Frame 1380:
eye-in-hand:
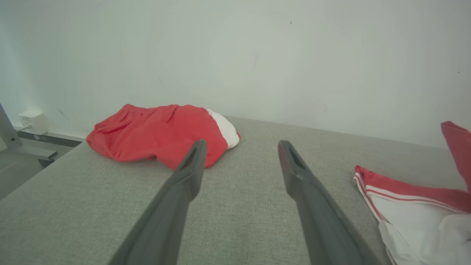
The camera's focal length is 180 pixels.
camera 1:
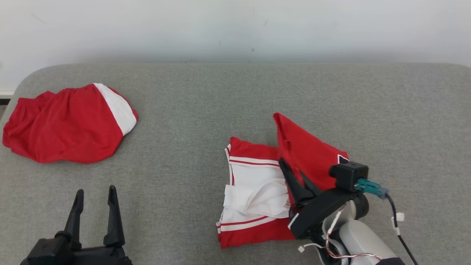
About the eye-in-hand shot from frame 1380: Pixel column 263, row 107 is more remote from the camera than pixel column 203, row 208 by 16 inches.
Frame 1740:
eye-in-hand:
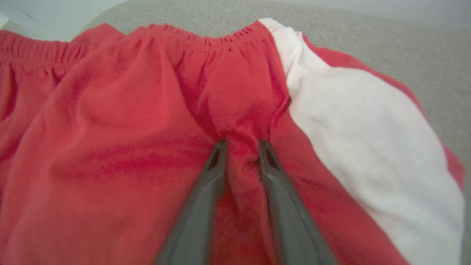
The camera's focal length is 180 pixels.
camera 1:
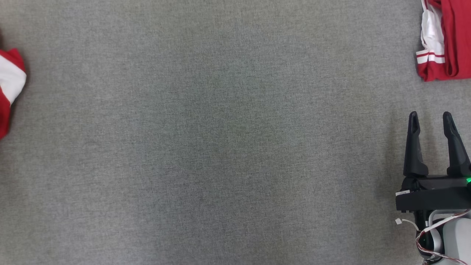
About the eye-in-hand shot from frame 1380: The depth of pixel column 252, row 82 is 23 inches.
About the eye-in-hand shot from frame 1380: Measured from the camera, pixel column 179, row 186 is 3 inches away.
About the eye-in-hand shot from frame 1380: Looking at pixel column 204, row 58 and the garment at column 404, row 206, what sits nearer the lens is the garment at column 404, row 206.
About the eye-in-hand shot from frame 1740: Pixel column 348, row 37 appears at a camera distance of 5 inches.
